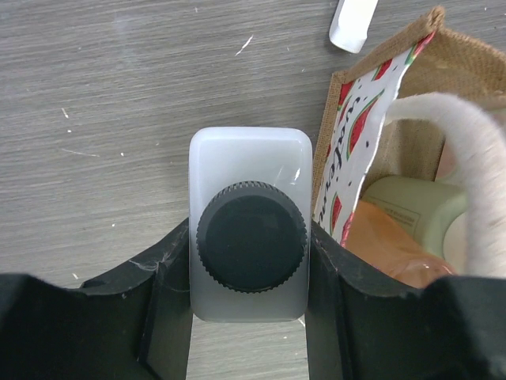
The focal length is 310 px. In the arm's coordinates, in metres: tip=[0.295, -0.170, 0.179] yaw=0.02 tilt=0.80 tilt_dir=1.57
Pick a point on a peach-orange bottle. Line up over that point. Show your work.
Peach-orange bottle: at (376, 239)
Going straight down, the gripper lands at: (248, 226)
Error right in the picture ≈ 0.088 m
Error up in the picture ≈ -0.020 m
Picture right, in the arm's axes = (cos(yaw), sin(yaw)) = (cos(0.02), sin(0.02)) = (1.000, 0.020)
Picture up, in the arm's axes = (-sin(yaw), cos(yaw)) = (-0.020, 1.000)
Move = error right × picture right + error up × picture up = 0.088 × (1.000, 0.020) + (-0.020) × (-0.020, 1.000) = (0.088, -0.018) m
Goal = tip + move = (0.295, -0.170) + (0.088, -0.018) = (0.383, -0.188) m
Distance to move = √(0.088² + (-0.018)²) = 0.090 m
Lined up before moving (within 0.02 m)? 0.090 ≥ 0.02, so no
